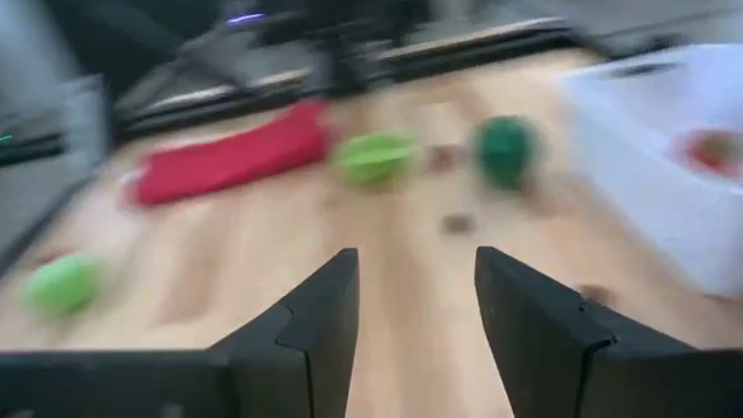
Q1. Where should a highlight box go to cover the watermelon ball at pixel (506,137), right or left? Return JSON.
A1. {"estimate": "right"}

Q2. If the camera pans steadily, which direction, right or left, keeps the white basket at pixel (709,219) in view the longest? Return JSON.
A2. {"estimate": "right"}

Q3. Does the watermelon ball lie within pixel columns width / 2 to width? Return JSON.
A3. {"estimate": "yes"}

